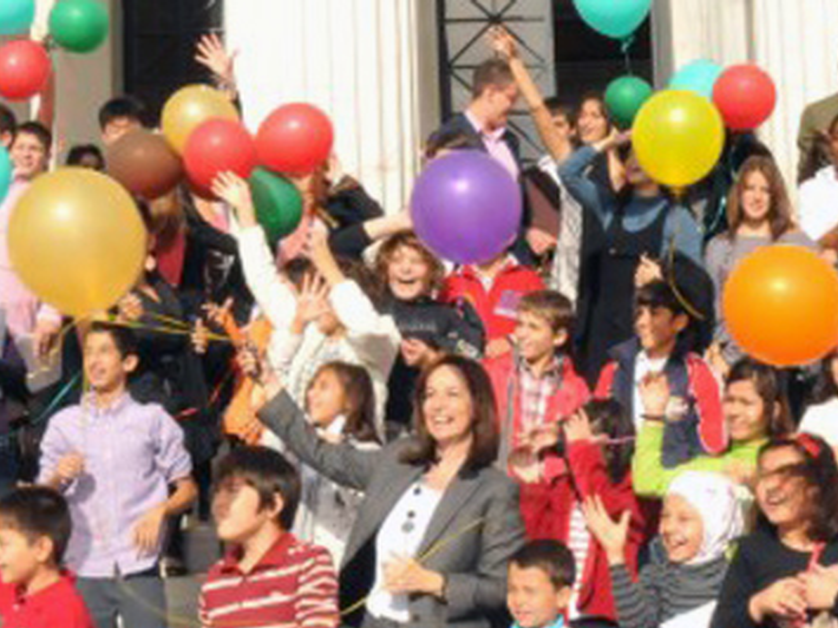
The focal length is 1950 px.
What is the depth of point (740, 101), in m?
8.641
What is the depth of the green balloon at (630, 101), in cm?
992.2
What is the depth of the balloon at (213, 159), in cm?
750.8
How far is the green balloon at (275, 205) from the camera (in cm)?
789.8
